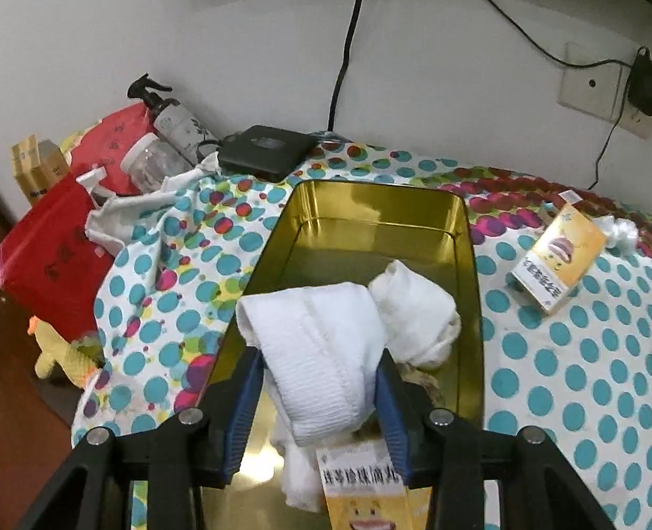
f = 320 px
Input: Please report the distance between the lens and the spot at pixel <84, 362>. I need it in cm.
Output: 34.7 cm or so.
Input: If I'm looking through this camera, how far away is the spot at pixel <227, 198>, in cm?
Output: The spot at pixel <227, 198> sits about 37.6 cm away.
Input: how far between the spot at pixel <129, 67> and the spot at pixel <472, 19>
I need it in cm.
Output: They're about 54.3 cm apart.
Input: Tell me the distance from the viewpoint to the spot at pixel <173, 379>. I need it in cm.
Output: It's 22.6 cm away.
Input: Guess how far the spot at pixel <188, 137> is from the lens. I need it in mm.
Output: Around 426 mm.
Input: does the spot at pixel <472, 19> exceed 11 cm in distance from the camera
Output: Yes.
